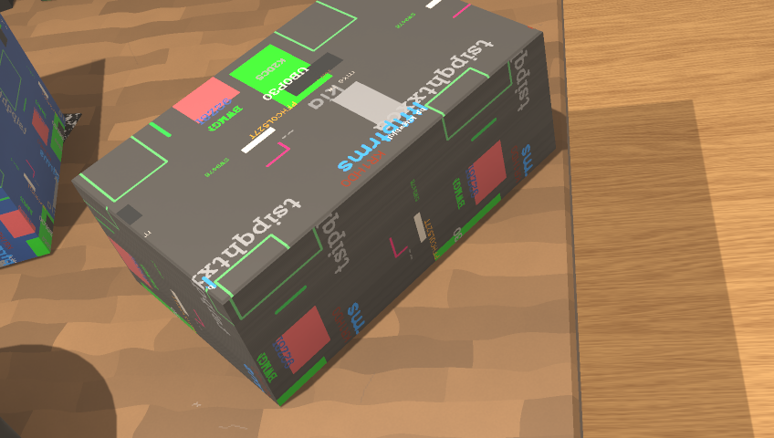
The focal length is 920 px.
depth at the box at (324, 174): 12.1 inches
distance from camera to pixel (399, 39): 13.7 inches
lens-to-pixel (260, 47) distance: 14.4 inches
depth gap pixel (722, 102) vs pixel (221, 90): 41.5 inches
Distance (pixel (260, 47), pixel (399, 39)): 2.2 inches
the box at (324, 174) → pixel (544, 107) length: 3.9 inches
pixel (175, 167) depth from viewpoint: 12.8 inches
